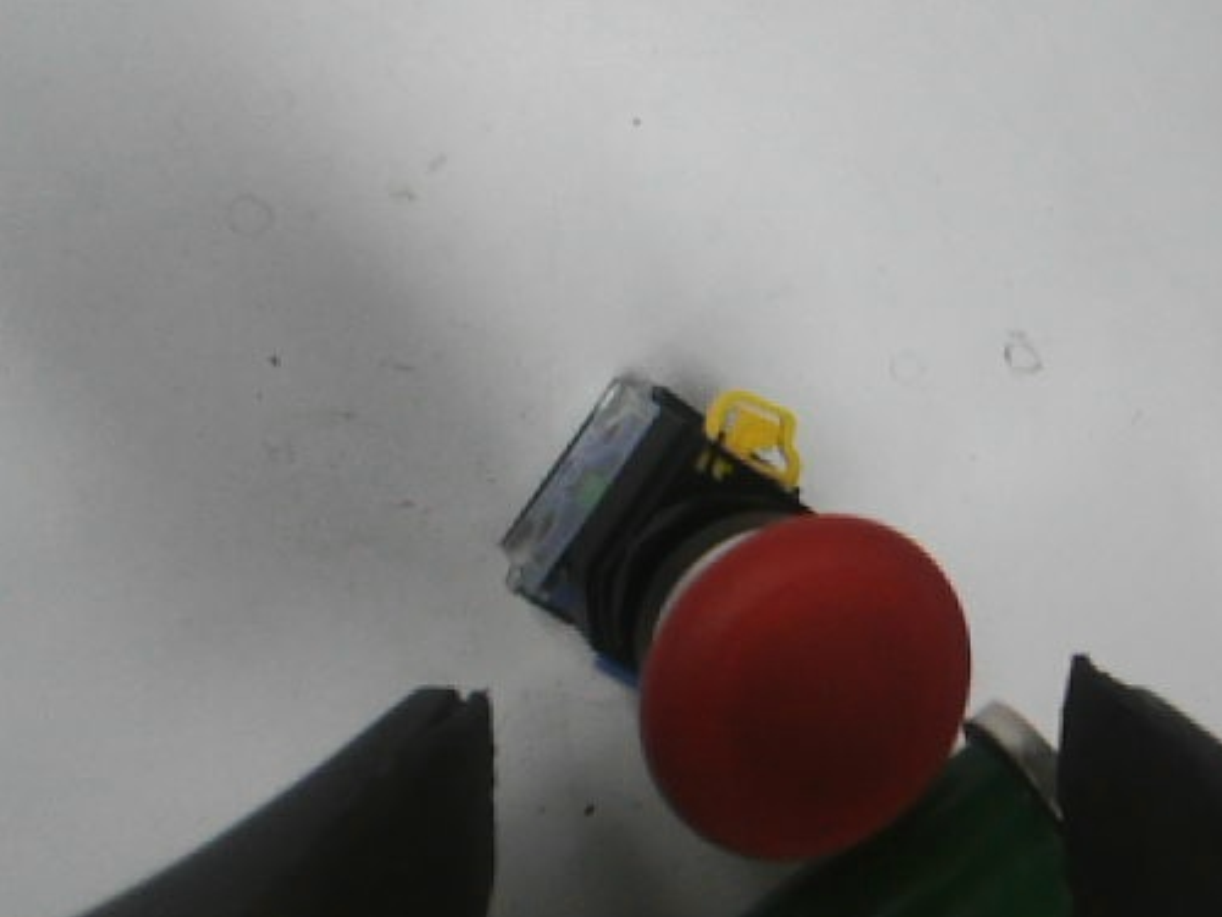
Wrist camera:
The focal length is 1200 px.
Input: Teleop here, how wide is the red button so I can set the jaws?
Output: 39 mm.
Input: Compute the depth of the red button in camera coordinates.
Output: 127 mm.
